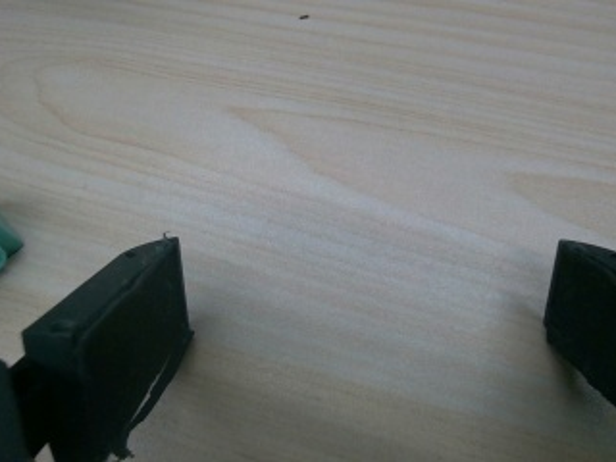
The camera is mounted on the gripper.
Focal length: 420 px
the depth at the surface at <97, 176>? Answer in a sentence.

The camera is separated from the surface at <97, 176> by 12.4 cm.

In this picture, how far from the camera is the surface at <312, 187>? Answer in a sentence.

The camera sees the surface at <312, 187> at a depth of 11.9 cm.

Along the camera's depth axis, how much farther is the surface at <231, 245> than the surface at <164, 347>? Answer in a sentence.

Along the optical axis, the surface at <231, 245> is offset behind the surface at <164, 347> by 3.3 cm.

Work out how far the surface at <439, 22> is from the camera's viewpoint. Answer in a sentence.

From the look of it, the surface at <439, 22> is 15.1 cm from the camera.

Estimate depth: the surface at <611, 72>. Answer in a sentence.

From where the picture was taken, the surface at <611, 72> is about 13.5 cm away.

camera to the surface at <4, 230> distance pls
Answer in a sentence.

Looking through the camera, the surface at <4, 230> is about 10.8 cm away.

